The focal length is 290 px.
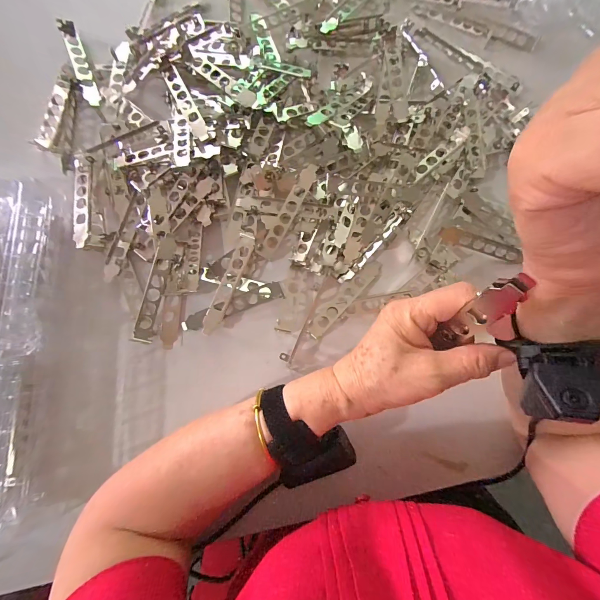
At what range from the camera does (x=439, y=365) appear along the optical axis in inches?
7.92

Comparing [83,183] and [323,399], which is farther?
[83,183]

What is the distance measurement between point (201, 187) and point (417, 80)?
329mm

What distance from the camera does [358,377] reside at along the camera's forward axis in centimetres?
22.0

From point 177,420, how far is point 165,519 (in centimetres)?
10.8

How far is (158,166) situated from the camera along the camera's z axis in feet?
1.115

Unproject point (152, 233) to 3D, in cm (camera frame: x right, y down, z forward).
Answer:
(-16.7, -7.6, 32.6)

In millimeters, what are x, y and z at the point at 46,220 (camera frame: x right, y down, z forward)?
(-275, -86, 311)

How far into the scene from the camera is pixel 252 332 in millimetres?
329

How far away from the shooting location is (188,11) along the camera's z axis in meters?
0.399

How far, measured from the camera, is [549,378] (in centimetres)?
16.4

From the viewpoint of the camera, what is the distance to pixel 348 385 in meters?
0.224

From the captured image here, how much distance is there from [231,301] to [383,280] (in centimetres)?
18.0

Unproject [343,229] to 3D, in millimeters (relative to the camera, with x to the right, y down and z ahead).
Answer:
(51, -82, 334)

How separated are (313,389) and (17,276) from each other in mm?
316

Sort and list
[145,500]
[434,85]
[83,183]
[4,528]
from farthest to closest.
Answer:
[434,85], [83,183], [4,528], [145,500]

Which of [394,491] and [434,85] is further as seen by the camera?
[434,85]

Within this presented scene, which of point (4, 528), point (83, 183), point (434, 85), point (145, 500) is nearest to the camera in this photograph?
point (145, 500)

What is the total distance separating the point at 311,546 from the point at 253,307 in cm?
21.8

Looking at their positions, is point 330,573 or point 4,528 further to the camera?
point 4,528

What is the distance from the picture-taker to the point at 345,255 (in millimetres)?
340

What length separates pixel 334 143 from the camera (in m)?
0.354

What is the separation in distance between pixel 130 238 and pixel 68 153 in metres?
0.146
